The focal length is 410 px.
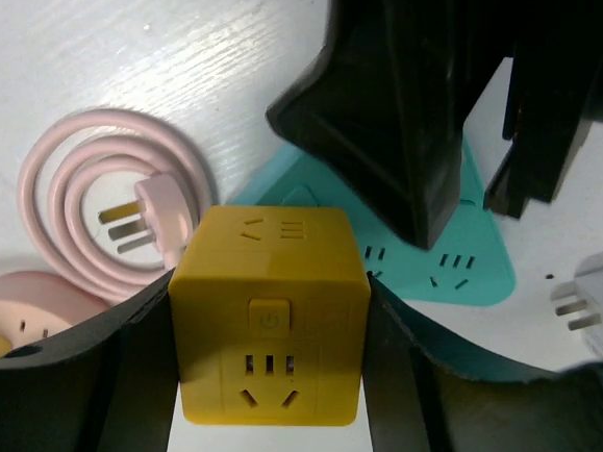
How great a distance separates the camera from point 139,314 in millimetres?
98

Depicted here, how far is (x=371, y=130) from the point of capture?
11.6 cm

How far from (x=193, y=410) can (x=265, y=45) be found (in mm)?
152

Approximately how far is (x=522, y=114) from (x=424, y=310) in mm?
179

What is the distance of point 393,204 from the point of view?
128 millimetres

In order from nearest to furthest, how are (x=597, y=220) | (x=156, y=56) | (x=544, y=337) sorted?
(x=156, y=56), (x=597, y=220), (x=544, y=337)

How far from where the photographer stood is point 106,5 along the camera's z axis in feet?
0.583

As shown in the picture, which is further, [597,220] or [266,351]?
[597,220]

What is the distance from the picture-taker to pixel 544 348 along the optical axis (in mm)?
254

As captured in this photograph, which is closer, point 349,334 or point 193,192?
point 349,334

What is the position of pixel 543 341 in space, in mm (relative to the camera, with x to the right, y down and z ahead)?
(149, 71, 252)

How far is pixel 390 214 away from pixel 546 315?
17.4 cm

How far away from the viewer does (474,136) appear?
0.653 ft

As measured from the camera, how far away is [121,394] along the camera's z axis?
0.274ft

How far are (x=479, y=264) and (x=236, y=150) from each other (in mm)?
129

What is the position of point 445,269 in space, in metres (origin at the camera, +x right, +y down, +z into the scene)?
(0.068, 0.020, 0.193)

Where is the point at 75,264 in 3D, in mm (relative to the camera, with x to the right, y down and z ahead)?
(-127, 21, 225)

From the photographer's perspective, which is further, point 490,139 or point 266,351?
point 490,139

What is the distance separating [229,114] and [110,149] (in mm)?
61

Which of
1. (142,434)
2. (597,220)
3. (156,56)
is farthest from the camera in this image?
(597,220)

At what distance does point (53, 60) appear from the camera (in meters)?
0.188

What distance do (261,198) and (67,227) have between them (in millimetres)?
125

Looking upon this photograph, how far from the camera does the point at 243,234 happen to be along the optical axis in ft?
0.451
